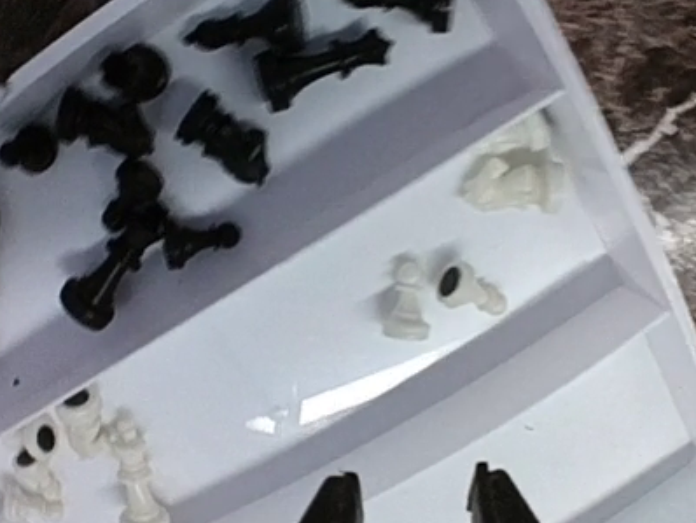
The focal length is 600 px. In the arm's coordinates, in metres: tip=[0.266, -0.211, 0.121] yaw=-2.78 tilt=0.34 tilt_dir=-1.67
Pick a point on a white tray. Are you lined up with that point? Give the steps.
White tray: pixel (261, 376)
Spot straight below the gripper: (364, 309)
Gap right in the image: about -0.035 m
Gap up in the image: about -0.023 m
Image right, in the arm's axes = (cos(yaw), sin(yaw)) = (cos(-2.78), sin(-2.78)) = (-0.935, -0.354)
Image up, in the arm's axes = (-sin(yaw), cos(yaw)) = (0.354, -0.935)
Move = gap right * image right + gap up * image up = -0.035 * (-0.935, -0.354) + (-0.023) * (0.354, -0.935) = (0.025, 0.034) m
Target = tip + move = (0.266, -0.211) + (0.025, 0.034) = (0.291, -0.177) m
Distance to move = sqrt(0.025^2 + 0.034^2) = 0.042 m
Lined up (within 0.02 m)? 0.042 >= 0.02, so no
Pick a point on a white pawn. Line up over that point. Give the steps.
White pawn: pixel (144, 522)
Spot straight below the gripper: (364, 309)
Gap right in the image: about -0.090 m
Gap up in the image: about -0.088 m
Image right, in the arm's axes = (cos(yaw), sin(yaw)) = (cos(-2.78), sin(-2.78)) = (-0.935, -0.354)
Image up, in the arm's axes = (-sin(yaw), cos(yaw)) = (0.354, -0.935)
Move = gap right * image right + gap up * image up = -0.090 * (-0.935, -0.354) + (-0.088) * (0.354, -0.935) = (0.053, 0.114) m
Target = tip + move = (0.266, -0.211) + (0.053, 0.114) = (0.319, -0.097) m
Distance to move = sqrt(0.053^2 + 0.114^2) = 0.126 m
Lined up before the move (within 0.02 m)? 0.126 >= 0.02, so no
